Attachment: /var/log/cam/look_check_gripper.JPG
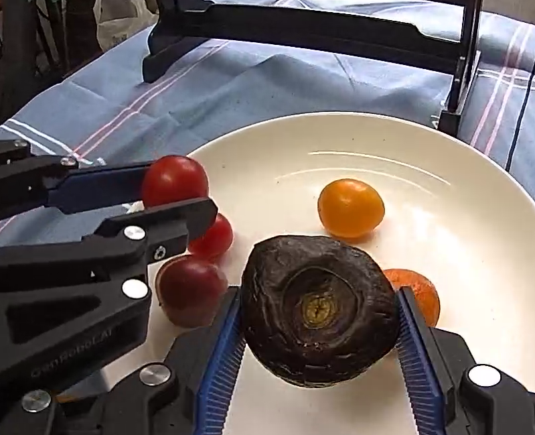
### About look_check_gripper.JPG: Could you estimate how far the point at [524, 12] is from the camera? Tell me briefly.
Looks like 76.1 centimetres.

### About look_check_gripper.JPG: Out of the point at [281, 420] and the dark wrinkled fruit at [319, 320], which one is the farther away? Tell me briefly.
I think the point at [281, 420].

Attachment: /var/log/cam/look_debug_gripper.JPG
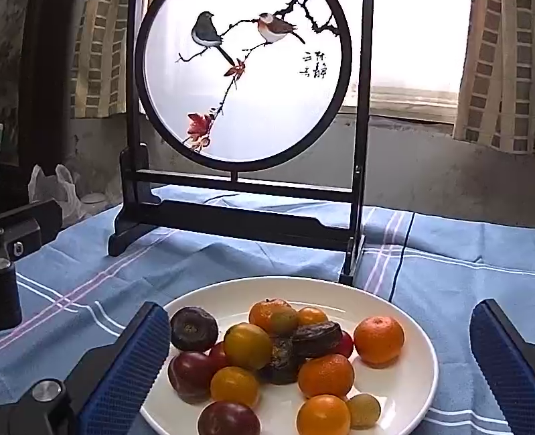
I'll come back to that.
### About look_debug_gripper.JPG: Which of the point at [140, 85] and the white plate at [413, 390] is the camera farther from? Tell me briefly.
I think the point at [140, 85].

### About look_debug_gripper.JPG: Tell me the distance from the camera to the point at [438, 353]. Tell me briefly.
Roughly 36.3 centimetres.

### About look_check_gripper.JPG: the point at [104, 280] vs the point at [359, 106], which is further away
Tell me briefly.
That's the point at [359, 106].

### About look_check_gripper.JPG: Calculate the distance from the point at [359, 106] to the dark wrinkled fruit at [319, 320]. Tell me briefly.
Estimated: 29.2 centimetres.

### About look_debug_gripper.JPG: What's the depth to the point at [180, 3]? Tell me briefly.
Estimated at 50.4 centimetres.

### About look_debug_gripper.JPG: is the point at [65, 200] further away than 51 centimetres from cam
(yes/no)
yes

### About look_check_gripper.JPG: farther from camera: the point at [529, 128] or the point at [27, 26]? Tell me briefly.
The point at [27, 26] is further.

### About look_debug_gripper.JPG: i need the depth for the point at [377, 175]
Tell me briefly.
The point at [377, 175] sits about 118.9 centimetres away.

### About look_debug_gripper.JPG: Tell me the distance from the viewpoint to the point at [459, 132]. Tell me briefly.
It's 92.9 centimetres away.

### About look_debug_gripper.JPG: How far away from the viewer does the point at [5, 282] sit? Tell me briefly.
That's 10.1 centimetres.

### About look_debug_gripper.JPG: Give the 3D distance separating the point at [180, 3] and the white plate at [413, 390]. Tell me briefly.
roughly 53.3 centimetres

